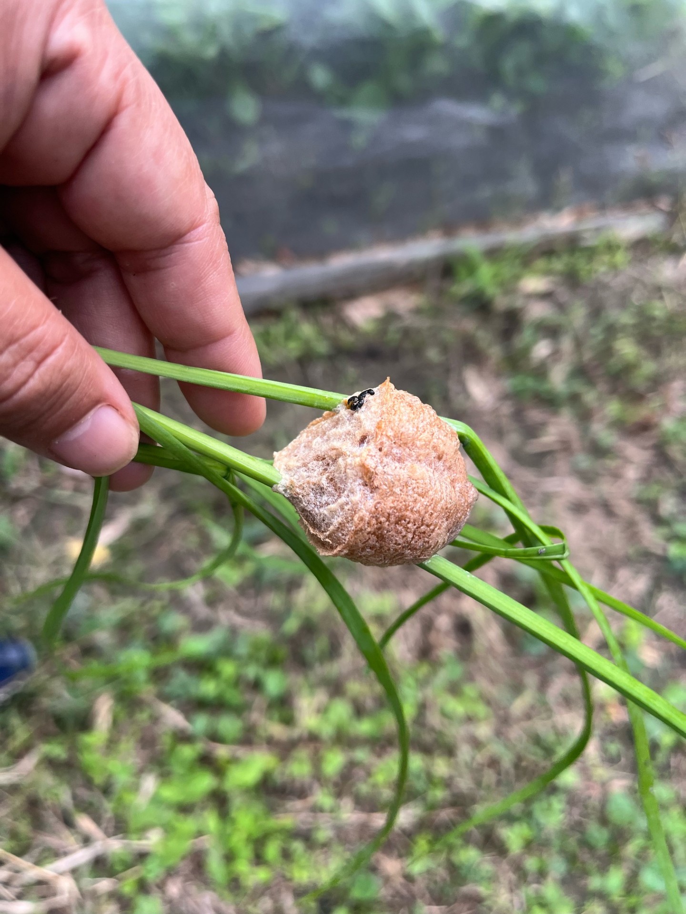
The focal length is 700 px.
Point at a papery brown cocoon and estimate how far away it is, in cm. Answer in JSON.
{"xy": [378, 479], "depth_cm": 10.0}
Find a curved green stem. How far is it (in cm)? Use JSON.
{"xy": [339, 605], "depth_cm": 11.4}
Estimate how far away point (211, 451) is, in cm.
10.7
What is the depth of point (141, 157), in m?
0.129
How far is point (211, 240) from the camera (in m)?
0.146
